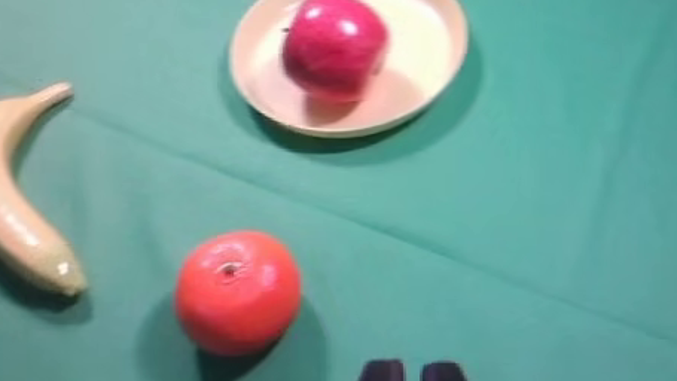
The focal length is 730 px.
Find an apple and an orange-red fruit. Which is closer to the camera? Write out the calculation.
Apple: at (335, 42), depth ≈ 50.3 cm
Orange-red fruit: at (237, 292), depth ≈ 41.7 cm
Depths: 41.7 < 50.3
Answer: orange-red fruit
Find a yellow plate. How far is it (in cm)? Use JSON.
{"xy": [415, 72], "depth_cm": 57.7}
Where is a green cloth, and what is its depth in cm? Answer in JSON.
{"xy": [646, 192], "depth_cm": 50.7}
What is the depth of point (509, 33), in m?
0.599
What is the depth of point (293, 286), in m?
0.437
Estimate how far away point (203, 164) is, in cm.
54.4
